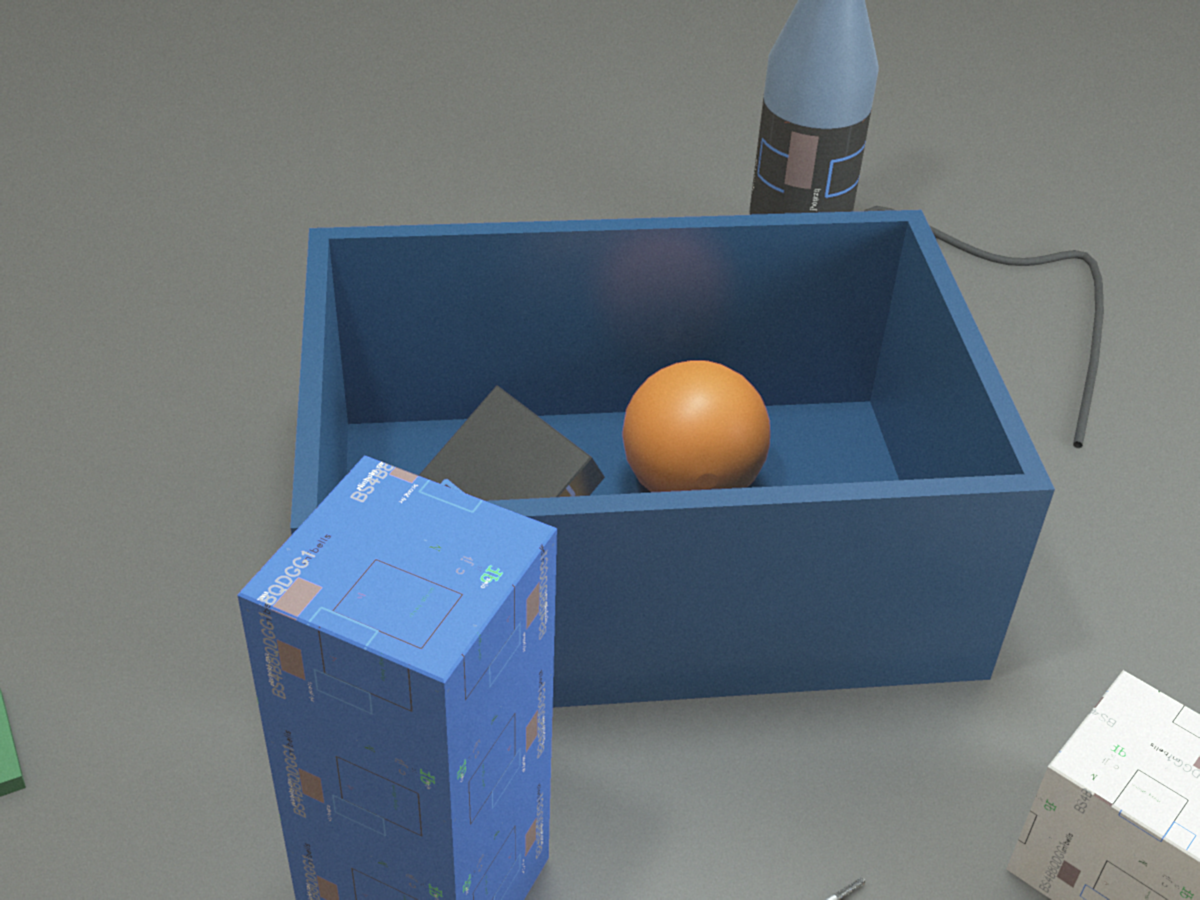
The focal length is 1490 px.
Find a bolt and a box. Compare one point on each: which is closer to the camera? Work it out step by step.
Bolt: at (847, 889), depth ≈ 58.7 cm
Box: at (408, 691), depth ≈ 43.3 cm
Compare the depths: 43.3 < 58.7
Closer to the camera: box
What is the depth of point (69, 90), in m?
1.027
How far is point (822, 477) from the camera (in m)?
0.763
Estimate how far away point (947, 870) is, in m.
0.599
